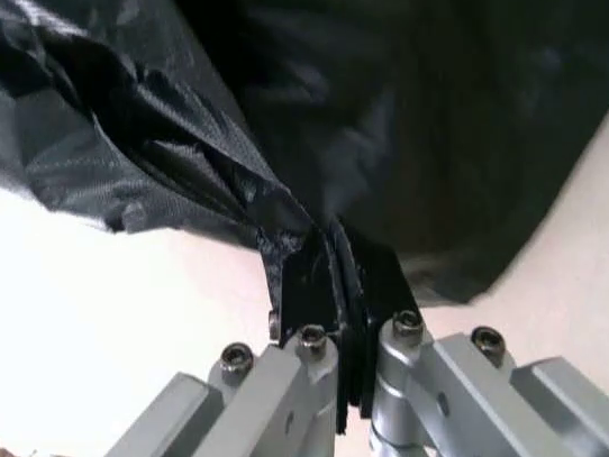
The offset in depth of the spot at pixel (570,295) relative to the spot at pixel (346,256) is 23.5 centimeters.
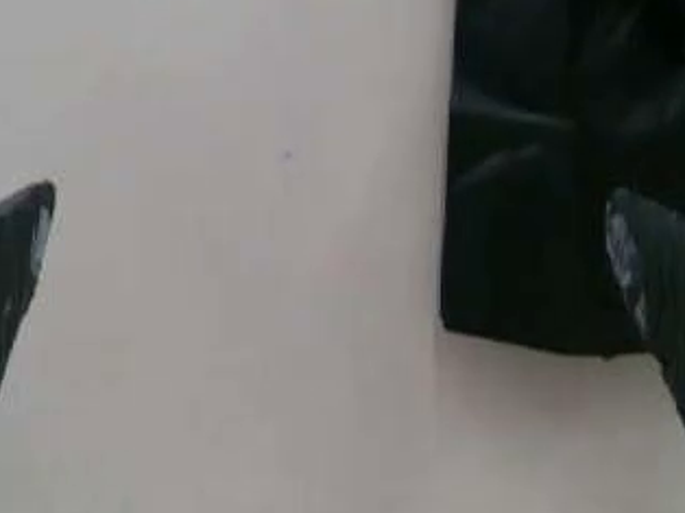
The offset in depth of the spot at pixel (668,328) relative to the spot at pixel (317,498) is -46.9 centimeters.
